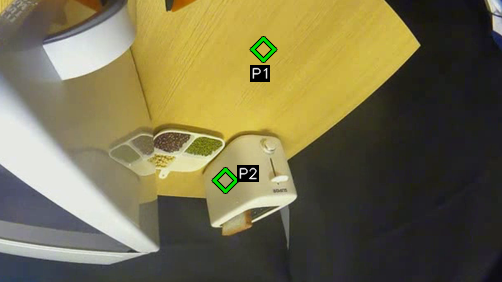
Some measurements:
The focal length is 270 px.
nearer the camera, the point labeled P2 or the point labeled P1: the point labeled P1
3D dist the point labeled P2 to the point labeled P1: 33.0 cm
